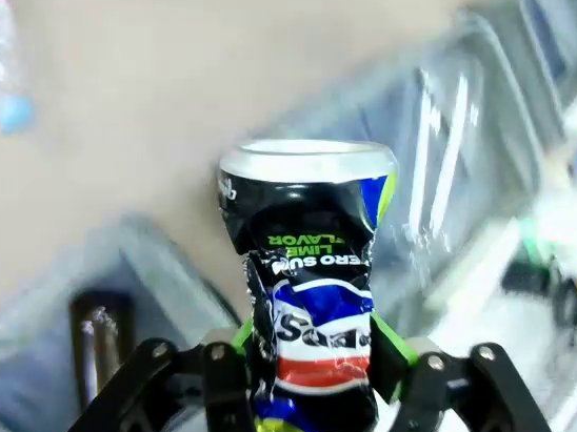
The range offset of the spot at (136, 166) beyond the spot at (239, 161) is 0.20 meters.
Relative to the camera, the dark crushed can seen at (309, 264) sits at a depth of 0.11 meters.
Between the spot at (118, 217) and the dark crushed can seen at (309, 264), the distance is 0.25 meters.
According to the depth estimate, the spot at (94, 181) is 0.30 meters from the camera.
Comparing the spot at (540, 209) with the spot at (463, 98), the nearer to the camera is the spot at (463, 98).
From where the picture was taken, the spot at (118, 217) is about 0.30 meters away.
